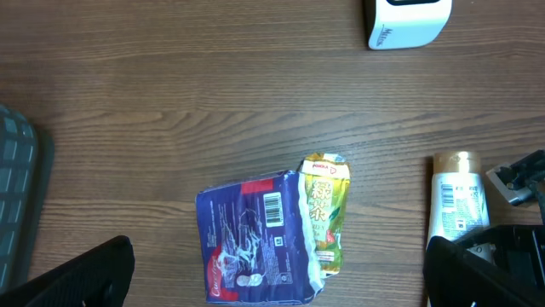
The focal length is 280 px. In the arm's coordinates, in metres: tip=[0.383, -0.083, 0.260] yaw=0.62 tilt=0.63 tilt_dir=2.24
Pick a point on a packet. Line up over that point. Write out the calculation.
Packet: pixel (324, 167)
Going straight down, the gripper lands at: (278, 220)
Gap right in the image: about 0.054 m
Gap up in the image: about 0.058 m
Image right, in the arm's axes = (cos(yaw), sin(yaw)) = (cos(0.62), sin(0.62)) = (0.814, 0.581)
Image up, in the arm's axes = (-sin(yaw), cos(yaw)) = (-0.581, 0.814)
Move = gap right * image right + gap up * image up = 0.054 * (0.814, 0.581) + 0.058 * (-0.581, 0.814) = (0.010, 0.079) m
Target = tip + move = (0.383, -0.083) + (0.010, 0.079) = (0.393, -0.004) m
Distance to move = sqrt(0.010^2 + 0.079^2) = 0.080 m
Lined up before moving (within 0.02 m)? 0.080 >= 0.02, so no
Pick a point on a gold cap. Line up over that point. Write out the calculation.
Gold cap: pixel (451, 161)
Going straight down, the gripper lands at: (278, 220)
Gap right in the image: about 0.205 m
Gap up in the image: about 0.066 m
Image right, in the arm's axes = (cos(yaw), sin(yaw)) = (cos(0.62), sin(0.62)) = (0.814, 0.581)
Image up, in the arm's axes = (-sin(yaw), cos(yaw)) = (-0.581, 0.814)
Move = gap right * image right + gap up * image up = 0.205 * (0.814, 0.581) + 0.066 * (-0.581, 0.814) = (0.129, 0.173) m
Target = tip + move = (0.383, -0.083) + (0.129, 0.173) = (0.512, 0.090) m
Distance to move = sqrt(0.129^2 + 0.173^2) = 0.216 m
Lined up before moving (within 0.02 m)? 0.216 >= 0.02, so no
